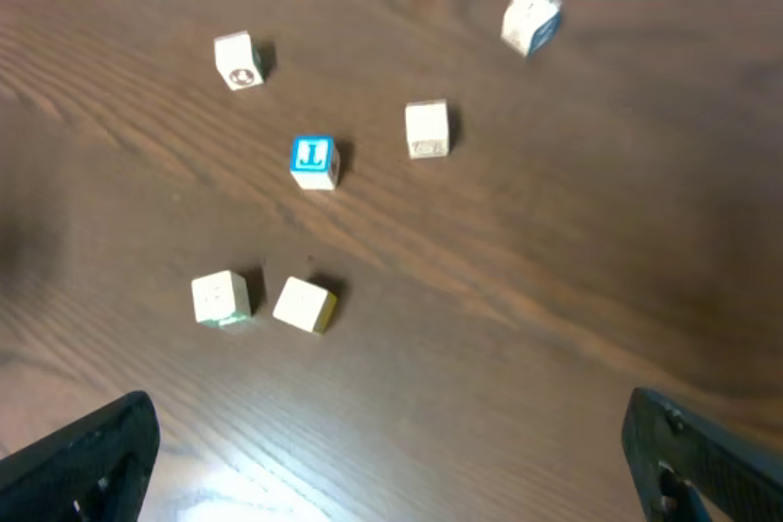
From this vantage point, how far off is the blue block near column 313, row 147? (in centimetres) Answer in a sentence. Relative to the camera, the blue block near column 313, row 147 sits at a depth of 35.1 cm.
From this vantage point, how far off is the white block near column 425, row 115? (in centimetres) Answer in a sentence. Relative to the camera, the white block near column 425, row 115 sits at a depth of 34.7 cm.
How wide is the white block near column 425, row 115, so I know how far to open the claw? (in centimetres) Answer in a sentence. The real-world width of the white block near column 425, row 115 is close to 3.1 cm.
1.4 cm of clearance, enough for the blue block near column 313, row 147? no
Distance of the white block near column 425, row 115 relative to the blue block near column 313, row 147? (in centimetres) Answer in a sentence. The Euclidean distance from the blue block near column 313, row 147 to the white block near column 425, row 115 measures 8.6 cm.
